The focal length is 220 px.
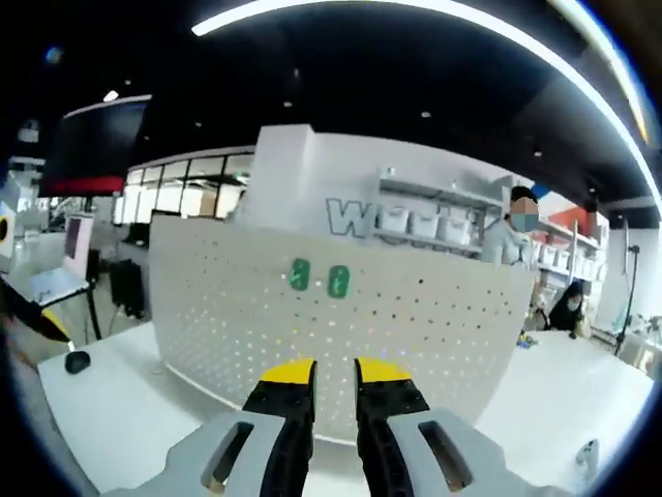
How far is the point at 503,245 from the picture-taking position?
1185 millimetres

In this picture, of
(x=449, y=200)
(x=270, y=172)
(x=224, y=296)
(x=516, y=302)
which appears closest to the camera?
(x=516, y=302)

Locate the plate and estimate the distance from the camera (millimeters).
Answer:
(310, 320), 293 millimeters

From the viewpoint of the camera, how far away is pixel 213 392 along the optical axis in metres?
0.351

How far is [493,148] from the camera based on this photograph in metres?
2.058

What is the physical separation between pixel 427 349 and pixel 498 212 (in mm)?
2913

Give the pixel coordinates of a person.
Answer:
[522, 234]

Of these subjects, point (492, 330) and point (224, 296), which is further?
point (224, 296)

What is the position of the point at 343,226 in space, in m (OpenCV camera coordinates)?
(0.113, -0.389, 2.792)

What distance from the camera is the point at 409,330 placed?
0.270 metres

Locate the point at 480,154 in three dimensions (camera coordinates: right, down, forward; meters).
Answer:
(2.012, -1.411, 2.306)

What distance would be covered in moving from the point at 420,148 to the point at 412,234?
135.1 cm

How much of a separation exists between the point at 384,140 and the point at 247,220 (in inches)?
81.92

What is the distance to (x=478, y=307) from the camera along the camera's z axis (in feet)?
0.821

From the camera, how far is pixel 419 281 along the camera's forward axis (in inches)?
10.40

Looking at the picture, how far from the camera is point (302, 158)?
2576mm

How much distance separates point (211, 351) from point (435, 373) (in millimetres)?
387

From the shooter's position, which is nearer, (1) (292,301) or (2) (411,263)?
(2) (411,263)

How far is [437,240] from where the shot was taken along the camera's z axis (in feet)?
6.658
